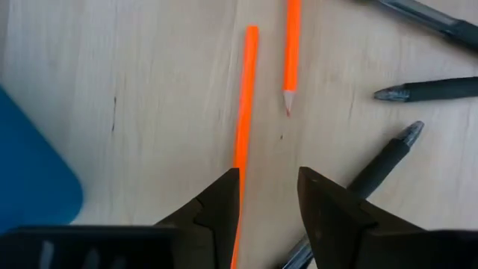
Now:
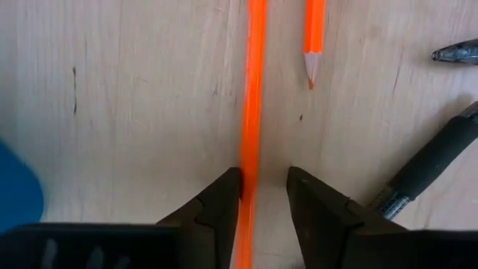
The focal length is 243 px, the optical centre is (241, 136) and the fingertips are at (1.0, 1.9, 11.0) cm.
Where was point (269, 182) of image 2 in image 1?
[255, 189]
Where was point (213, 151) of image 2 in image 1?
[215, 161]
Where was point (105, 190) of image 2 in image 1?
[131, 193]
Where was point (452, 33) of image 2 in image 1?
[388, 79]
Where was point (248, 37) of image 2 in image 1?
[242, 78]
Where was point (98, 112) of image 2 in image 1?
[129, 130]
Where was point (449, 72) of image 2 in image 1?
[387, 106]
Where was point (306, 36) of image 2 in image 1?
[284, 80]
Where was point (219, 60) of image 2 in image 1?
[222, 94]
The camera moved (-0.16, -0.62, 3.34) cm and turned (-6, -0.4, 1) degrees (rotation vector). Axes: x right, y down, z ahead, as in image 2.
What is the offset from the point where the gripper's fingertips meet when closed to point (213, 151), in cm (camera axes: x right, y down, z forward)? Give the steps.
Match in image 1: (215, 161)
Lens distortion: small
Without the rotation = (215, 161) rotated by (6, 0.4, -1) degrees = (217, 136)
Shift in y = 136 - 151 = -15 px
Pixels from centre = 136 - 136 = 0 px
Depth = (focal length * move down - pixels from centre * move ahead) / shift = (243 * (-0.62) - 0 * 3.34) / (-15) = (-150.66 - 0) / (-15) = -150.66 / (-15) = 10.0 cm
Right of the camera = (x - centre x) * depth / focal length = (213 - 241) * 10.0 / 243 = -1.2 cm
Down from the camera = (y - centre y) * depth / focal length = (151 - 136) * 10.0 / 243 = 0.6 cm
Offset = (right, down, depth) - fingertips = (-1.2, 0.6, 10.0) - (1.0, 1.9, 11.0) = (-2.2, -1.3, -1.0) cm
Between the fingers? maybe
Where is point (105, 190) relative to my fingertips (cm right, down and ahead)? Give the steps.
Match in image 1: (131, 193)
Lens distortion: small
Without the rotation = (131, 193) rotated by (6, 0.4, -1) degrees = (136, 168)
Shift in x = 136 - 105 = 31 px
Pixels from centre = 136 - 241 = -105 px
Depth = (focal length * move right - pixels from centre * move ahead) / shift = (243 * (-0.16) - (-105) * 3.34) / 31 = (-38.88 - (-350.7)) / 31 = 311.82 / 31 = 10.1 cm
Right of the camera = (x - centre x) * depth / focal length = (105 - 241) * 10.1 / 243 = -5.7 cm
Down from the camera = (y - centre y) * depth / focal length = (190 - 136) * 10.1 / 243 = 2.2 cm
Offset = (right, down, depth) - fingertips = (-5.7, 2.2, 10.1) - (1.0, 1.9, 11.0) = (-6.7, 0.3, -0.9) cm
Between the fingers? no
